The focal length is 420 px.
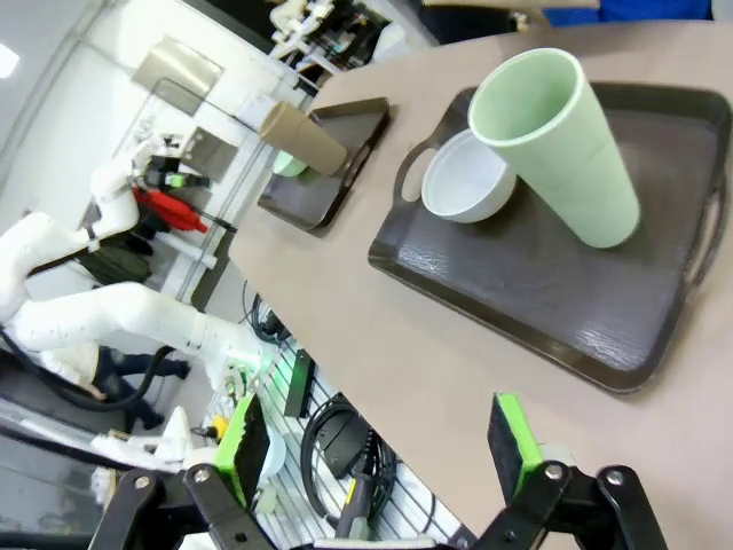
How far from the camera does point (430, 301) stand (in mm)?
468

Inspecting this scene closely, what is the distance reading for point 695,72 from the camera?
29.4cm

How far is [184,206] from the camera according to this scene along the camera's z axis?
3.839 metres

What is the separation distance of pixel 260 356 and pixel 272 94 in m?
3.857

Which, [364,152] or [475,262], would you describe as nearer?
[475,262]

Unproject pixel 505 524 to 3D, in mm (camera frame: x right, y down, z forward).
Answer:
(28, 50, 73)

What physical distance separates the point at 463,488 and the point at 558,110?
334 mm

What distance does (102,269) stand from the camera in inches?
141.68

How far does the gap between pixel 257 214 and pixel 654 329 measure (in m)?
0.957

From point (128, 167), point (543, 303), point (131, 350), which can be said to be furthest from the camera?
point (131, 350)

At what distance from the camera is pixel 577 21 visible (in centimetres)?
47.3

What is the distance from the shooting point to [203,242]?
165.75 inches

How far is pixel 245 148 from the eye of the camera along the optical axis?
13.517 ft

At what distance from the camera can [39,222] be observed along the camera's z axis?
2.435ft

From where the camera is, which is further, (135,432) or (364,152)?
(135,432)

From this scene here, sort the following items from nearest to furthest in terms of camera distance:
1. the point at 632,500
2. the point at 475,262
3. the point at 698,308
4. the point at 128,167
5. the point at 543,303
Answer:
the point at 632,500 < the point at 698,308 < the point at 543,303 < the point at 475,262 < the point at 128,167

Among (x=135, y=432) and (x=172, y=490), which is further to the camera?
(x=135, y=432)

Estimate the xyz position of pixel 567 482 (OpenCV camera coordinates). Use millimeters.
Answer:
(48, 49, 86)

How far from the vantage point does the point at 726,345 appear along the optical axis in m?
0.219

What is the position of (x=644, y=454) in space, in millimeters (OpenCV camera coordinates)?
(197, 123, 238)

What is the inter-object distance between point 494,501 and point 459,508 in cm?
3.6

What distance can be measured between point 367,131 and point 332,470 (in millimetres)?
621

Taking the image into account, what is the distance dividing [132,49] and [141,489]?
14.948ft
